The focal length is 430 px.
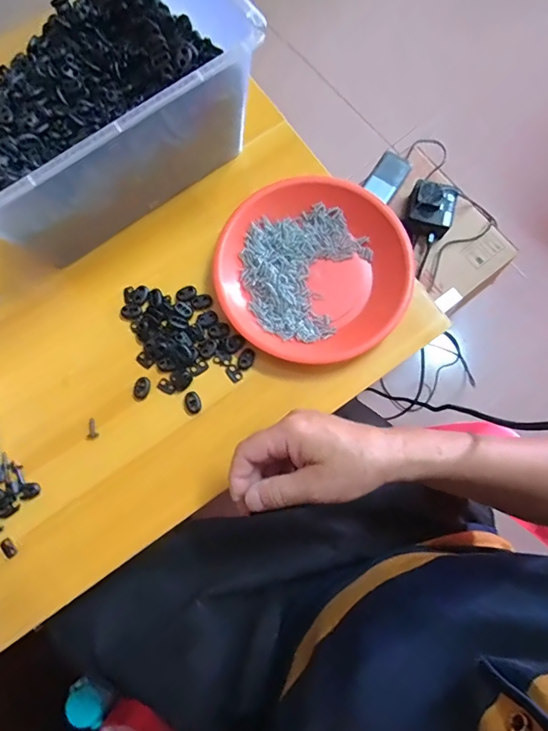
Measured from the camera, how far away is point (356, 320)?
43.4 cm

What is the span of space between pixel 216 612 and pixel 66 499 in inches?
7.25

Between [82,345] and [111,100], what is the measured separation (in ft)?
0.884

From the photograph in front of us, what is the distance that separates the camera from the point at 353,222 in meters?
0.453

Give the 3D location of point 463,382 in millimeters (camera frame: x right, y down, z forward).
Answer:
(412, 37, 934)

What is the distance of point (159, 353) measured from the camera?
430mm

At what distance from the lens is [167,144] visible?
401 mm

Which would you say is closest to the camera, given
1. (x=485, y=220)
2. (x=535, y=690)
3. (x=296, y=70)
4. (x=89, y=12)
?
(x=535, y=690)

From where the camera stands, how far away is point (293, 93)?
121.5cm

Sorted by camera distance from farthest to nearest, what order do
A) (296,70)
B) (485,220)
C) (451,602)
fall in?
(296,70) > (485,220) > (451,602)

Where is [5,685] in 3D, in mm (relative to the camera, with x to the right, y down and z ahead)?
(-403, 480, 645)

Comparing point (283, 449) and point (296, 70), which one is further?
point (296, 70)

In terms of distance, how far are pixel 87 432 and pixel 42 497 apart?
0.073m

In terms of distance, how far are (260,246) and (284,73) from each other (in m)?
1.011

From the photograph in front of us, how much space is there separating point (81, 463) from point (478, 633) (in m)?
0.357

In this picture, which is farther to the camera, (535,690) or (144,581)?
(144,581)

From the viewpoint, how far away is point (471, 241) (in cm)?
73.5

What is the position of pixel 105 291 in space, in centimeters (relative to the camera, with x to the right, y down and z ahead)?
(-18.5, -8.1, 47.0)

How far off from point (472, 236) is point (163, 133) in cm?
57.9

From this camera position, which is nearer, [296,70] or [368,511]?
[368,511]

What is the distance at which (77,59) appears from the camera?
478 mm

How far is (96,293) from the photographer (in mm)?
470

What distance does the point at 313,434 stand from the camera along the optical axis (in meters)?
0.327
